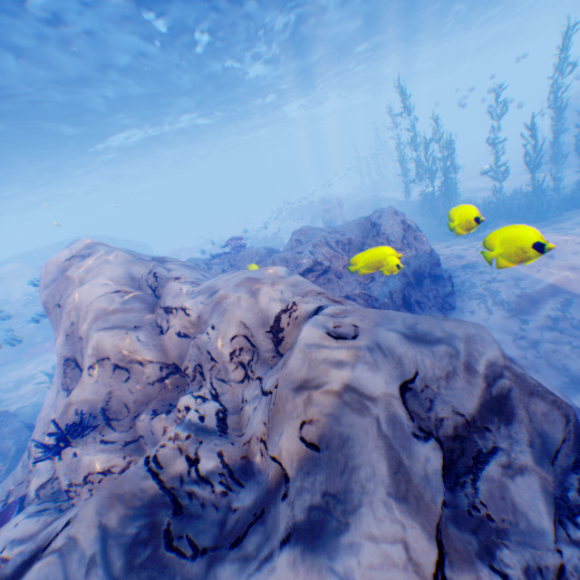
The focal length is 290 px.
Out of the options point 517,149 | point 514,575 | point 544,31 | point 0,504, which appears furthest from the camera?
point 544,31

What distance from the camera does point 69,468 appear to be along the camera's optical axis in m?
4.01

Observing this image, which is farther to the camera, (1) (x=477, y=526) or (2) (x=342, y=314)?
(2) (x=342, y=314)

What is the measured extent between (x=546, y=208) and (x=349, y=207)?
13222 millimetres

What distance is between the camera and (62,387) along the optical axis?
212 inches

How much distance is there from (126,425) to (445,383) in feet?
14.6

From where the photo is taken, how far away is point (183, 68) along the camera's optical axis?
16547 millimetres

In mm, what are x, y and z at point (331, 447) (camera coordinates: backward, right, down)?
(-2203, 313, 1195)

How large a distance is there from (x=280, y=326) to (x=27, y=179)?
120ft

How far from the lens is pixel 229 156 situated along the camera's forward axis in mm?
62531

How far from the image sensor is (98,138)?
23.2 m

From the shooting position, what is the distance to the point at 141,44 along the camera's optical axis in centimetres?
1305

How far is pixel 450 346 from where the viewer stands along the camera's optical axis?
107 inches

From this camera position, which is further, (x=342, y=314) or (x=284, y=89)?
(x=284, y=89)

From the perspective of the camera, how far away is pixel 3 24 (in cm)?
943

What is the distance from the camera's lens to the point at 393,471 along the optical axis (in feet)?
6.89

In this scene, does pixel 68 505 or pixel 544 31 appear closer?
pixel 68 505

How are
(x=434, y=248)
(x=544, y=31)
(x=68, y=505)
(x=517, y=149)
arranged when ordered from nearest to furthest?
(x=68, y=505)
(x=434, y=248)
(x=517, y=149)
(x=544, y=31)

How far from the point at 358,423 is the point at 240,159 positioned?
84871 millimetres

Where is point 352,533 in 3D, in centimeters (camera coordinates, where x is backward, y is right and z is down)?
(-194, 41, 162)

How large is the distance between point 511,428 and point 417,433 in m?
0.88

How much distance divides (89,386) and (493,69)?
327 feet

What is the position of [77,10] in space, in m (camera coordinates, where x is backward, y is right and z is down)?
(-9.91, -7.27, -9.56)
